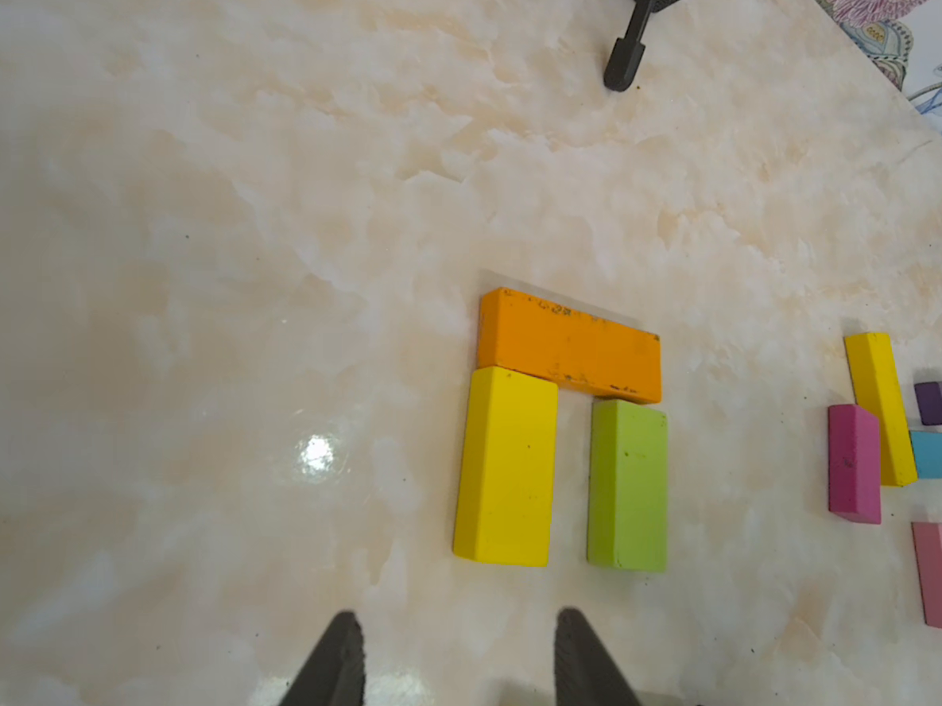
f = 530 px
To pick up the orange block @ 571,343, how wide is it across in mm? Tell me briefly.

Just about 30 mm.

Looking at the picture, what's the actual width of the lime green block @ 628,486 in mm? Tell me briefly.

Somewhere near 32 mm.

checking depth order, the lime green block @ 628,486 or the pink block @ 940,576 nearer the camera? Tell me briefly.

the lime green block

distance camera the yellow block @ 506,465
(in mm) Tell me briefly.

Depth: 180 mm.

